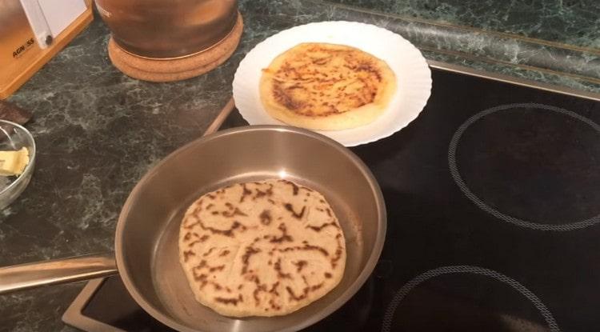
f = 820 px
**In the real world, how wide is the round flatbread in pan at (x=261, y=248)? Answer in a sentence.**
The width of the round flatbread in pan at (x=261, y=248) is 17.6 cm.

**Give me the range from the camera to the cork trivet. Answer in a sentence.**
Seen from the camera, the cork trivet lies at a depth of 109.8 cm.

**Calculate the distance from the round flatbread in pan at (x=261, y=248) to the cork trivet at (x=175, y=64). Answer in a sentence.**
The round flatbread in pan at (x=261, y=248) and the cork trivet at (x=175, y=64) sit about 34.4 cm from each other.

